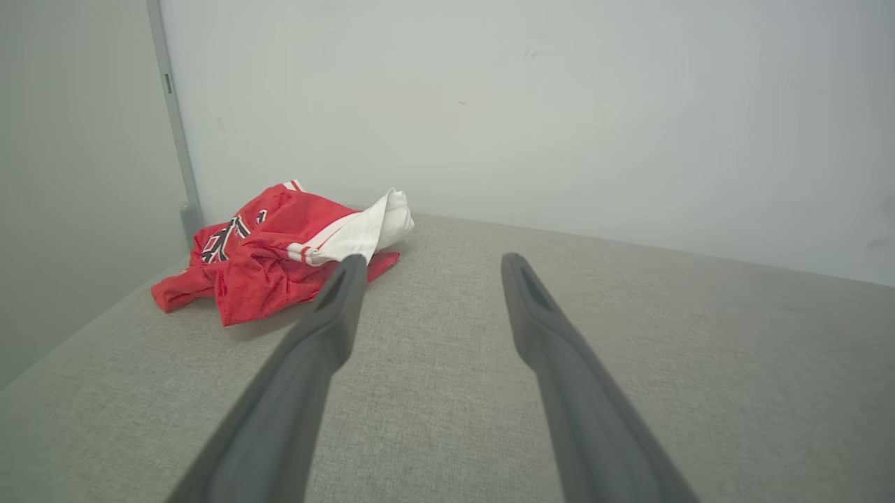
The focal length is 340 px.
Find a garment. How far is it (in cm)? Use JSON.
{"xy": [266, 256], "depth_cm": 27.3}
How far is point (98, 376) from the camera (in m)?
0.239
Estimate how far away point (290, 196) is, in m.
0.326
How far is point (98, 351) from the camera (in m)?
0.259
